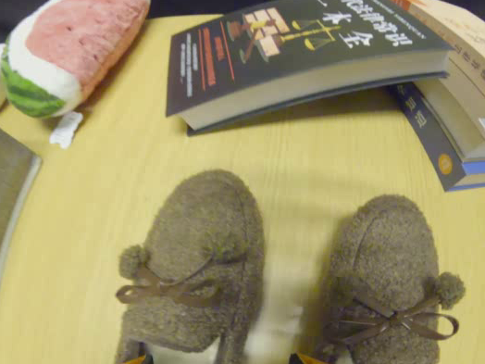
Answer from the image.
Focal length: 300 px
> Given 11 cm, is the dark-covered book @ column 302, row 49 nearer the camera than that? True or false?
false
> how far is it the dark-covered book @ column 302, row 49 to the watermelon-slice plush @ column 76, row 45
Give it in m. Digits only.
0.240
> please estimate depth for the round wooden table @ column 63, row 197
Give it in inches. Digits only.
10.4
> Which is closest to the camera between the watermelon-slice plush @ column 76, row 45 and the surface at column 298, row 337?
surface at column 298, row 337
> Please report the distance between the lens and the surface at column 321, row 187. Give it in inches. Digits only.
10.1
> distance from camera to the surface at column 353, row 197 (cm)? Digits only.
24.9
